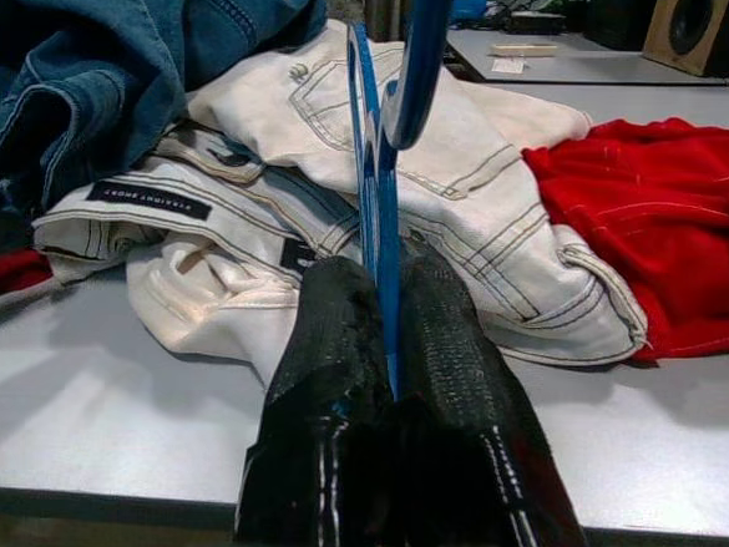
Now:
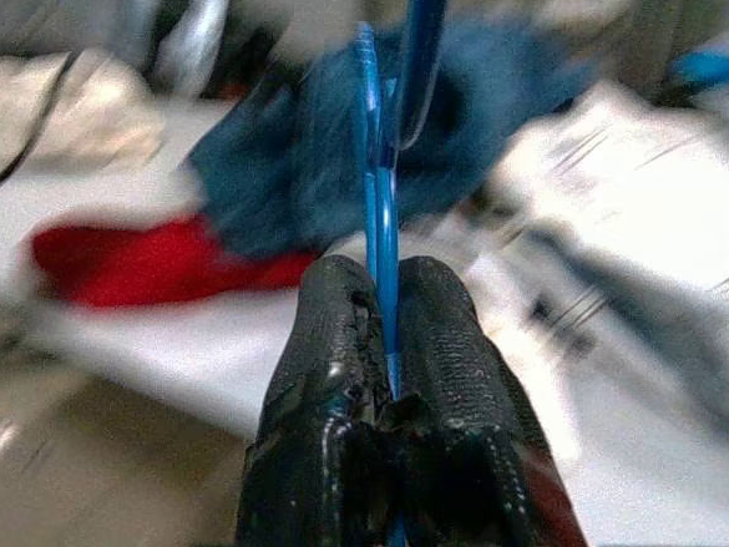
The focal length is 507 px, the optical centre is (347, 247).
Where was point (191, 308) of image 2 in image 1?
out of view
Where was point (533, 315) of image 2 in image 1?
[278, 268]
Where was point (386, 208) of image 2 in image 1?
moved
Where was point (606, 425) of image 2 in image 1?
hidden
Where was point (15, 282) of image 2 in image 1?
out of view
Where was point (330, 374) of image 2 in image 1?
on the gripper
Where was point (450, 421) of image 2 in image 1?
on the gripper
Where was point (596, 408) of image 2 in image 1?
hidden
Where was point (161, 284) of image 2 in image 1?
out of view
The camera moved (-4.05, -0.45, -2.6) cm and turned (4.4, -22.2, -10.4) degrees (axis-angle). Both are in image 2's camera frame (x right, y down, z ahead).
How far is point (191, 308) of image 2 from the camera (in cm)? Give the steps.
Match in image 1: out of view, so can't triangulate
Depth by eye ≈ 32.2 cm
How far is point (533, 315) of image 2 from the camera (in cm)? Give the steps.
Match in image 1: (278, 268)
Lens distortion: small
Without the rotation = (278, 268) rotated by (-4.4, 22.2, 10.4) degrees = (470, 314)
Shift in x = 470 − 533 = -63 px
Pixels from centre = 470 − 347 = 123 px
Depth = (focal length × move right − pixels from centre × move ahead) ÷ shift = (507 × (-4.05) − 123 × (-2.6)) ÷ (-63) = (-2053.35 − (-319.8)) ÷ (-63) = -1733.55 ÷ (-63) = 27.5 cm
